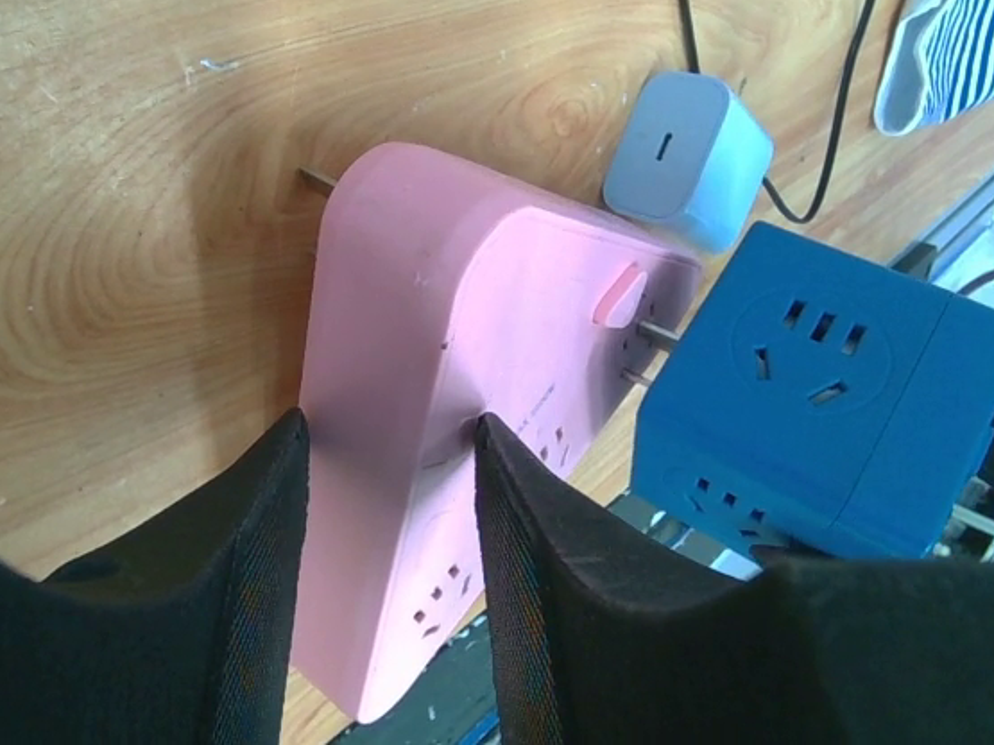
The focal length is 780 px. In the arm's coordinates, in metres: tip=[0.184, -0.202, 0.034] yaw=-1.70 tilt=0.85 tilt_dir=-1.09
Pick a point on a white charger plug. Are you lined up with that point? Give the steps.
White charger plug: pixel (692, 158)
Where the gripper would land if it went straight down: (393, 419)
Gap right in the image ≈ 0.114 m
Gap up in the image ≈ 0.034 m
Image right, in the arm's axes = (cos(yaw), sin(yaw)) = (cos(-1.70), sin(-1.70)) = (-0.129, -0.992)
Image up, in the arm's axes = (-sin(yaw), cos(yaw)) = (0.992, -0.129)
Move = gap right × image right + gap up × image up = 0.114 × (-0.129, -0.992) + 0.034 × (0.992, -0.129) = (0.019, -0.117) m
Target = tip + move = (0.184, -0.202) + (0.019, -0.117) = (0.203, -0.319) m
Length of the move = √(0.019² + (-0.117)²) = 0.119 m
Lined up (within 0.02 m)? 0.119 ≥ 0.02, so no
